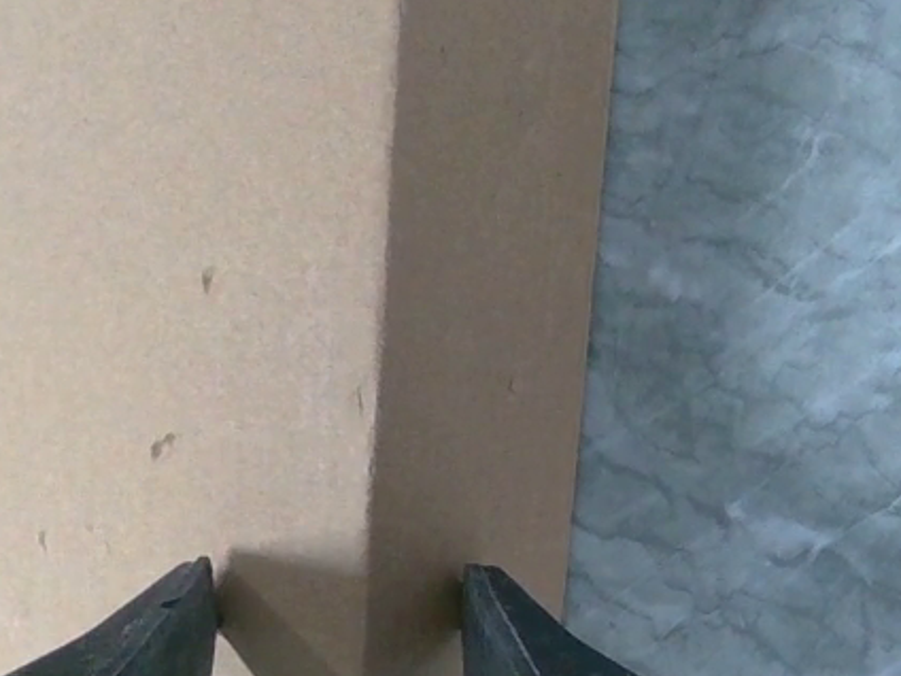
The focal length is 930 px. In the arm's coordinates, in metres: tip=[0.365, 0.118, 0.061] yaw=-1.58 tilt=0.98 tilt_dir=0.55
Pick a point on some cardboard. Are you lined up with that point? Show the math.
Cardboard: pixel (205, 188)
Spot straight below the gripper: (340, 585)
Gap right in the picture ≈ -0.016 m
Gap up in the picture ≈ 0.063 m
Picture right, in the arm's axes = (cos(yaw), sin(yaw)) = (cos(-1.58), sin(-1.58)) = (-0.009, -1.000)
Picture up, in the arm's axes = (-sin(yaw), cos(yaw)) = (1.000, -0.009)
Move = gap right × picture right + gap up × picture up = -0.016 × (-0.009, -1.000) + 0.063 × (1.000, -0.009) = (0.063, 0.015) m
New position = tip + move = (0.365, 0.118) + (0.063, 0.015) = (0.428, 0.133) m
Length of the move = √(0.063² + 0.015²) = 0.065 m
Lined up (within 0.02 m)? 0.065 ≥ 0.02, so no
